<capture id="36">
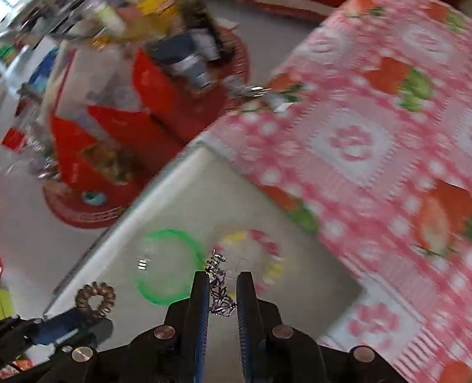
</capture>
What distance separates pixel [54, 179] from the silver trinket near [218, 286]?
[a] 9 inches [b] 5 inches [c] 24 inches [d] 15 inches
[c] 24 inches
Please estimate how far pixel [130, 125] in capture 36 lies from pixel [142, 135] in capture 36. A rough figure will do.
1 inch
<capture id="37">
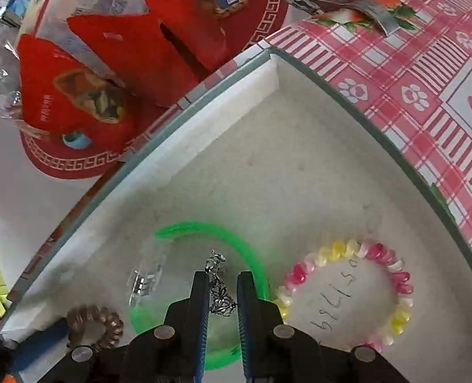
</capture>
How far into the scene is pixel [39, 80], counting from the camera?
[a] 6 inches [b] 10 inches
[b] 10 inches
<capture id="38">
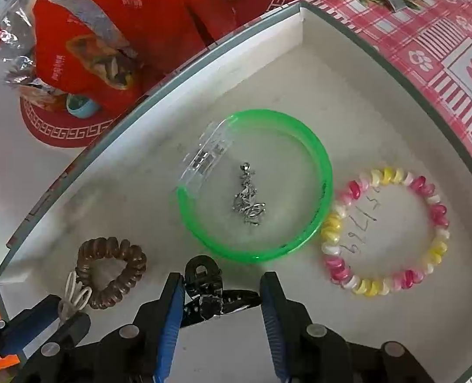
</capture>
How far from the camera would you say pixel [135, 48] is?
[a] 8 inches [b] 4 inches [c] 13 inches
[c] 13 inches
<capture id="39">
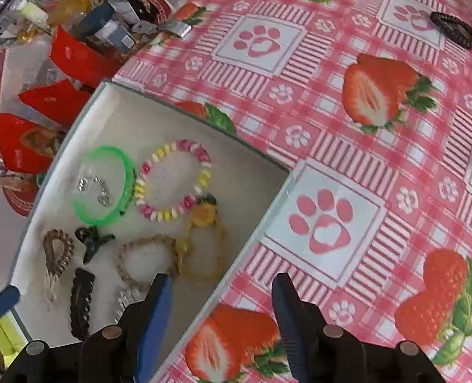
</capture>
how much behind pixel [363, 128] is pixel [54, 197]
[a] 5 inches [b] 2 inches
[b] 2 inches
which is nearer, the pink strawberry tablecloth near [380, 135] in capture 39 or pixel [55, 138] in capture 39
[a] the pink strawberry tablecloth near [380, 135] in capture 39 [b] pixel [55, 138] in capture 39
[a] the pink strawberry tablecloth near [380, 135] in capture 39
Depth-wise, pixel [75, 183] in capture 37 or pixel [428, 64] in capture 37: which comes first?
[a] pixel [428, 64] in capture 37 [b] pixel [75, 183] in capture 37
[a] pixel [428, 64] in capture 37
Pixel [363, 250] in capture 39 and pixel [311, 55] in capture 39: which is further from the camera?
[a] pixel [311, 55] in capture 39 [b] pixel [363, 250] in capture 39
[a] pixel [311, 55] in capture 39
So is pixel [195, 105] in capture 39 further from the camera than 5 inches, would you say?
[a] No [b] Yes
[b] Yes
